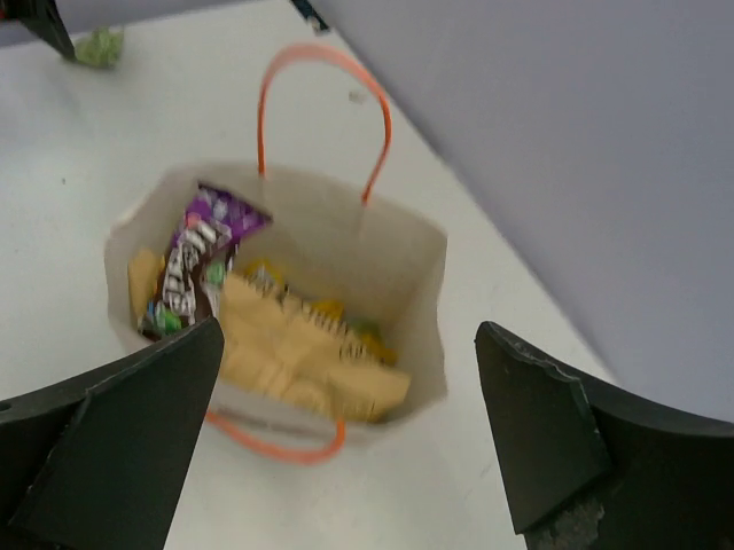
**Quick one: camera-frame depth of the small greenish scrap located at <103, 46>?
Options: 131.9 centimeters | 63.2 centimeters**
63.2 centimeters

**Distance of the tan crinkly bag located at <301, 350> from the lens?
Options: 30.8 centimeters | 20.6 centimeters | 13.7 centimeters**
30.8 centimeters

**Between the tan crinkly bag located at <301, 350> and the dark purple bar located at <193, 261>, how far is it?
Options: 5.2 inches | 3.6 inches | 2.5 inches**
3.6 inches

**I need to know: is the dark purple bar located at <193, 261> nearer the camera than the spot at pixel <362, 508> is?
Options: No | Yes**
Yes

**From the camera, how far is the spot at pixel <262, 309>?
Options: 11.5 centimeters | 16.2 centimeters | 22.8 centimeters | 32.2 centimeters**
32.2 centimeters

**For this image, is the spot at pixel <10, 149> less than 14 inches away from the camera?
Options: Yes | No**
No

